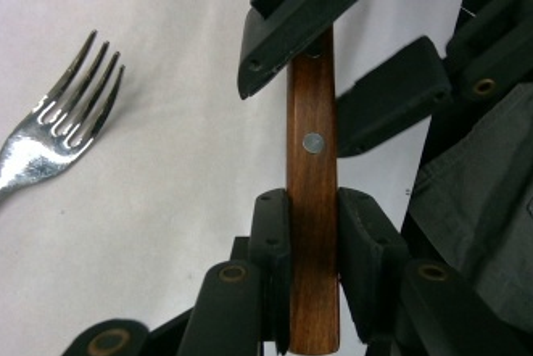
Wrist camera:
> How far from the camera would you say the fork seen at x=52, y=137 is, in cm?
13.5 centimetres
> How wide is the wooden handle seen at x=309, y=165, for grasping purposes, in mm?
12 millimetres
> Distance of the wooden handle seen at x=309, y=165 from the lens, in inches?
3.5 inches
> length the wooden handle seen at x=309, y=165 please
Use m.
0.075 metres
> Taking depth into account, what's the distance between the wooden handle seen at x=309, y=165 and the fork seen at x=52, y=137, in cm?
10.8 centimetres
